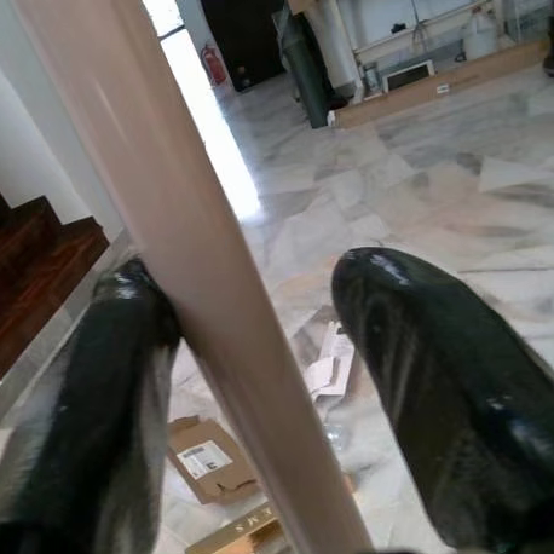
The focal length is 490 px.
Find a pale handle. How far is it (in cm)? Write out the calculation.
Location: (188, 278)
Opposite edges: (164, 288), (247, 247)
Size in the image = sqrt((247 - 164)**2 + (288 - 247)**2) = 93 px
True size ~ 1.7 cm
Depth = focal length * true size / size in the image = 490 * 1.7 / 93 = 9.0 cm
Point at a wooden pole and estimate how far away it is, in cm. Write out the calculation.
Location: (188, 254)
Opposite edges: (164, 288), (247, 247)
Size in the image = sqrt((247 - 164)**2 + (288 - 247)**2) = 93 px
True size ~ 1.7 cm
Depth = focal length * true size / size in the image = 490 * 1.7 / 93 = 9.0 cm
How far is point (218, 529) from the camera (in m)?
0.948
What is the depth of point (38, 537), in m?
0.072
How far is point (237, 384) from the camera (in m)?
0.099
